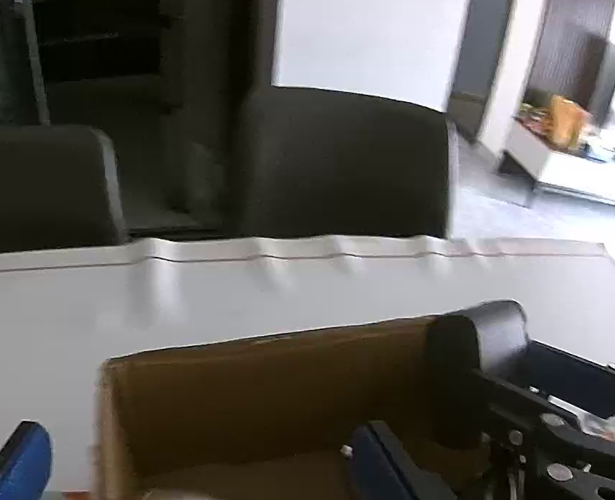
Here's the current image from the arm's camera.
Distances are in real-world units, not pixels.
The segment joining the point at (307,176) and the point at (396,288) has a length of 26.8 centimeters.
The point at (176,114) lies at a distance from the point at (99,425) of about 145.2 centimeters.
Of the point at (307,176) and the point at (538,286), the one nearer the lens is the point at (538,286).
